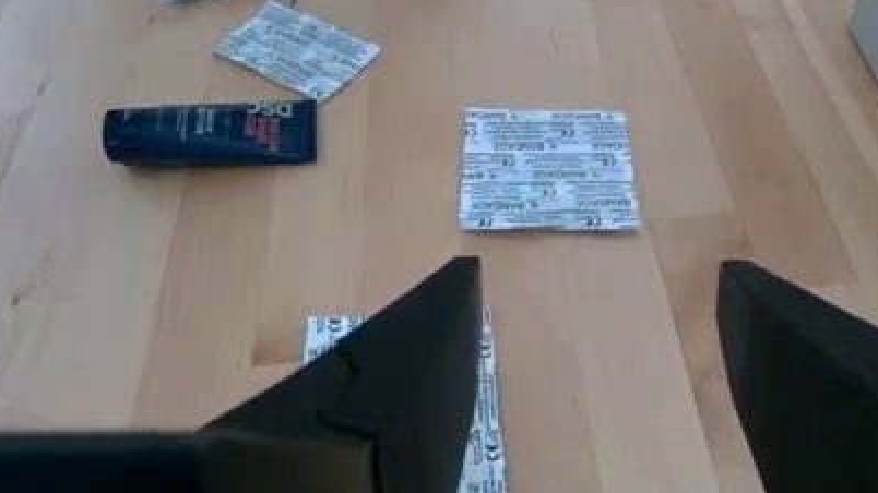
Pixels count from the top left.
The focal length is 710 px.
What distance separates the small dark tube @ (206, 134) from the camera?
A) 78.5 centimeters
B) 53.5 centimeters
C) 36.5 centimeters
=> C
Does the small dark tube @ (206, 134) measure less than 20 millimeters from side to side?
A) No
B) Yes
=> A
